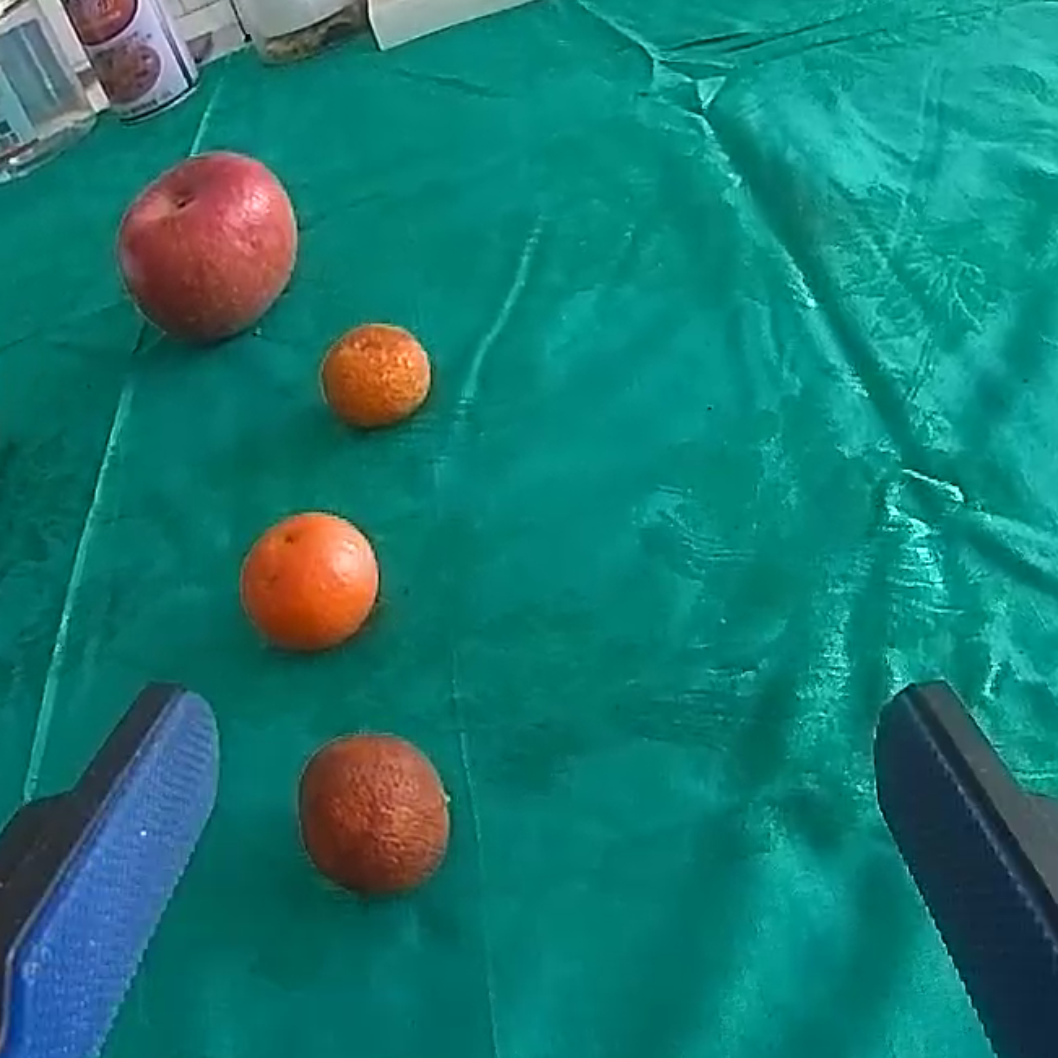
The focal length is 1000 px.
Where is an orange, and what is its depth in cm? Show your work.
Position in the image: (312, 576)
Edges: (309, 512), (309, 650)
Span in the image = 650 - 512 = 138 px
Physical span: about 3.3 cm
Distance from the camera = focal length * physical span / span in the image = 1000 * 3.3 / 138 = 23.9 cm
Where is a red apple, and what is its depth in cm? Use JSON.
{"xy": [213, 231], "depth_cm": 32.5}
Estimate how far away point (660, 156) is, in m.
0.364
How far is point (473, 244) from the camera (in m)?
0.354
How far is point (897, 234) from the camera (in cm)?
29.0
